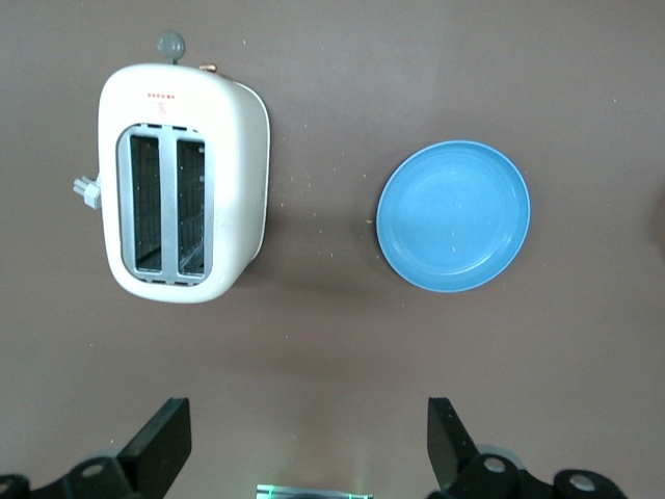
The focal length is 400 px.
### Could you tell me the width of the blue plate located at 453,213? I need it in cm.
19.6

### For this image, determine the depth of the blue plate located at 453,213. I need it in cm.
53.3

